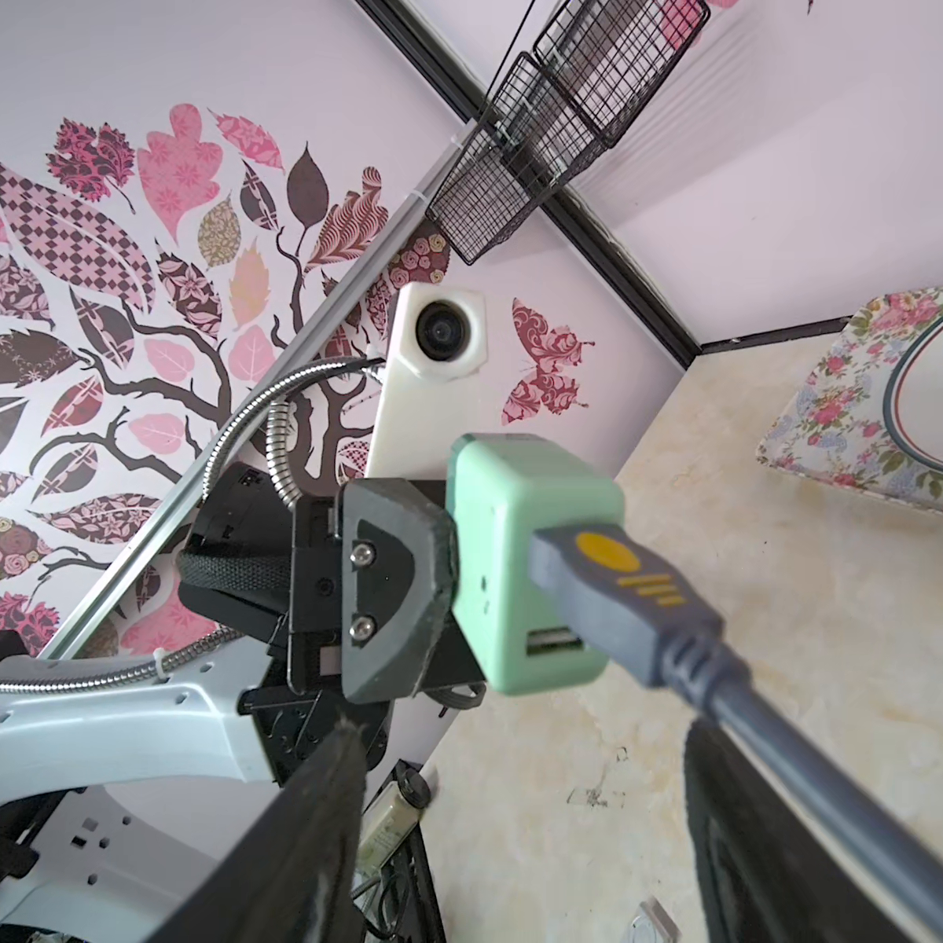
Can you tell me the distance from the gripper's fingers to the green plug in inches? Round it.
2

